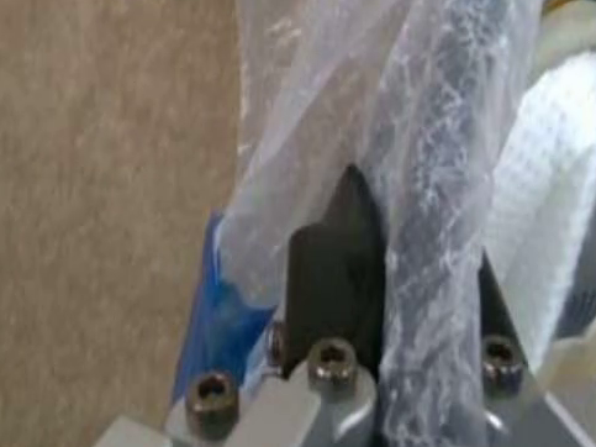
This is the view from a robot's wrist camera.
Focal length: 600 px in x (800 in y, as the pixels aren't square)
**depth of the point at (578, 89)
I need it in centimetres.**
13.4 centimetres

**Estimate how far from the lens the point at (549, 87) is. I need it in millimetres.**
133 millimetres

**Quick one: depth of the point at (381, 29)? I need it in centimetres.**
10.2 centimetres

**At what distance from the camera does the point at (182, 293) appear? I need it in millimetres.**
421 millimetres

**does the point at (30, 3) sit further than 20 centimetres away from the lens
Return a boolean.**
true

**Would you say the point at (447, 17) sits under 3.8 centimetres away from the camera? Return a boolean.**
false

